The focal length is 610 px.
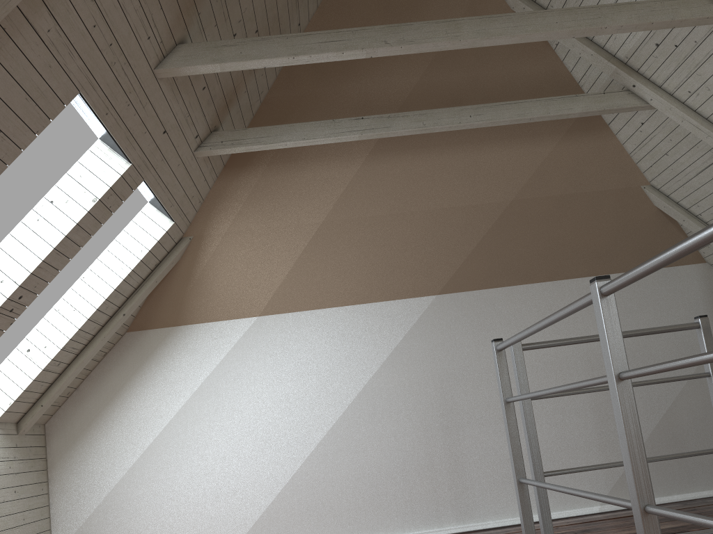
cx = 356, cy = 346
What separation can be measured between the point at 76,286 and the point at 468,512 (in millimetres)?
2281

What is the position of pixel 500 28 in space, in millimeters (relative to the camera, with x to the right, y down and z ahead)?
(503, -1111, 2133)

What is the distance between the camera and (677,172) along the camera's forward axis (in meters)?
3.08

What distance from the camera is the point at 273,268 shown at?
327 cm

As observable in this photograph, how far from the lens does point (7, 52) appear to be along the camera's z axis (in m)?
1.54

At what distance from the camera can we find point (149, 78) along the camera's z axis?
81.6 inches

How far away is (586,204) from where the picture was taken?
3297 mm

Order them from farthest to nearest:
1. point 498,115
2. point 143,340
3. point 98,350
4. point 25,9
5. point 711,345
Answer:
point 143,340 → point 98,350 → point 498,115 → point 711,345 → point 25,9

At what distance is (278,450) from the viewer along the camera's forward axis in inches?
130

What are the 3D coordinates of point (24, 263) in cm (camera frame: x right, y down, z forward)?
(-122, -31, 225)

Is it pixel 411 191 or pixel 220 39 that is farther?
pixel 411 191

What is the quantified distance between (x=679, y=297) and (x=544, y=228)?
915mm

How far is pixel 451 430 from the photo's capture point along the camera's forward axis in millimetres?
3343

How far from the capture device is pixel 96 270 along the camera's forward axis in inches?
114

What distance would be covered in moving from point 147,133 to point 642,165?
8.06 feet

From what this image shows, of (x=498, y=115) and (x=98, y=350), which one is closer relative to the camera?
(x=498, y=115)

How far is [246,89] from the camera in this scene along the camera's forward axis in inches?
105

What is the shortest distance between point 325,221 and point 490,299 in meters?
1.03

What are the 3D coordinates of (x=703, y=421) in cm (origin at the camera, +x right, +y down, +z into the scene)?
(193, 41, 341)

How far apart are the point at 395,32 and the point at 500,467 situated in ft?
7.29

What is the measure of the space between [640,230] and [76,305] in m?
2.97

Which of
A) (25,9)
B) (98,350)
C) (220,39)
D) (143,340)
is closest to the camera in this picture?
(25,9)

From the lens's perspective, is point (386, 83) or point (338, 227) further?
point (338, 227)
